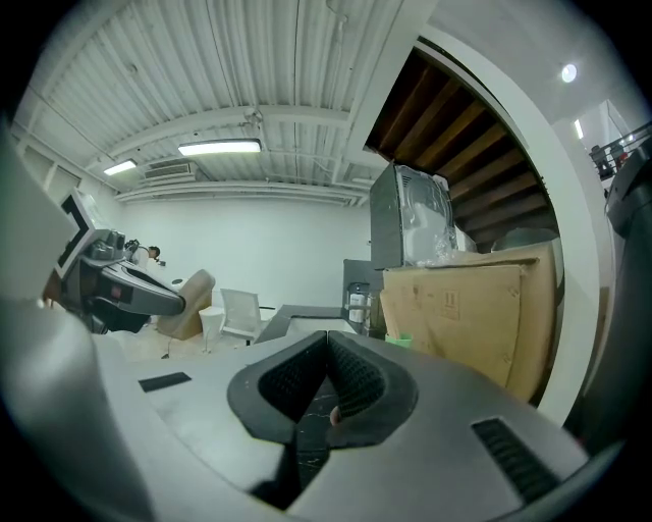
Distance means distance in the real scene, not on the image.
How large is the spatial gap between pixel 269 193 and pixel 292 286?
178.5 cm

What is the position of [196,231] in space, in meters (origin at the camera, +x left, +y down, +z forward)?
(2.649, -0.522, 2.531)

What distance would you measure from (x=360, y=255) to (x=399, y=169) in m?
1.966

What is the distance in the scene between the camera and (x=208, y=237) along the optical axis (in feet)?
8.391

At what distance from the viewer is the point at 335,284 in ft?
8.981

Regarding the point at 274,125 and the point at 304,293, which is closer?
the point at 274,125

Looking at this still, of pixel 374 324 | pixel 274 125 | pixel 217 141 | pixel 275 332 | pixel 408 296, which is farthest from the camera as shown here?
pixel 274 125

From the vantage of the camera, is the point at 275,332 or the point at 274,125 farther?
the point at 274,125

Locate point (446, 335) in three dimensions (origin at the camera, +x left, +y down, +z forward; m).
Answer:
(-0.285, 0.187, 0.290)

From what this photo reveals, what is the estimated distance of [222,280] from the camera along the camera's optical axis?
251.7 centimetres

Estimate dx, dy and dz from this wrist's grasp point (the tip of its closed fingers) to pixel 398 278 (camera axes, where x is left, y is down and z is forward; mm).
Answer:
(-256, 20, 399)

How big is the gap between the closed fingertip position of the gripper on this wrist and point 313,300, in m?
2.658

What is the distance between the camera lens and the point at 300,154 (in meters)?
1.829

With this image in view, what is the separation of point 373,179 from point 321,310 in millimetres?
2157

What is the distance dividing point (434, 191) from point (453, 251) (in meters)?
0.902

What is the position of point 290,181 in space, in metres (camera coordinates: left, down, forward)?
(0.710, -1.475, 2.772)

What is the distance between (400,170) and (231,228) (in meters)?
2.884

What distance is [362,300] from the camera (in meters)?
0.759

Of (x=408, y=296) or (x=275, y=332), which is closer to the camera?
(x=408, y=296)

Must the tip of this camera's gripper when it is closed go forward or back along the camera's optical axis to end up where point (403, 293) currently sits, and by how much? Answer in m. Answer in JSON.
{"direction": "forward", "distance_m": 0.364}

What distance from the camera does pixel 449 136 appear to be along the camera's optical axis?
0.977 meters

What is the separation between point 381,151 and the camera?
165.5 centimetres

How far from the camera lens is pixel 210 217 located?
259.9cm

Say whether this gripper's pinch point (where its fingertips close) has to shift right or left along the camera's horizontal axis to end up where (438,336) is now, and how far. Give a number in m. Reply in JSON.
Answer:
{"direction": "right", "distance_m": 0.288}

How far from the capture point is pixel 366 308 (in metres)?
0.648

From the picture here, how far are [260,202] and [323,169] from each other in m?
1.350

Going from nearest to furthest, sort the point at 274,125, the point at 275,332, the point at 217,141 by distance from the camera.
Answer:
the point at 275,332 → the point at 217,141 → the point at 274,125
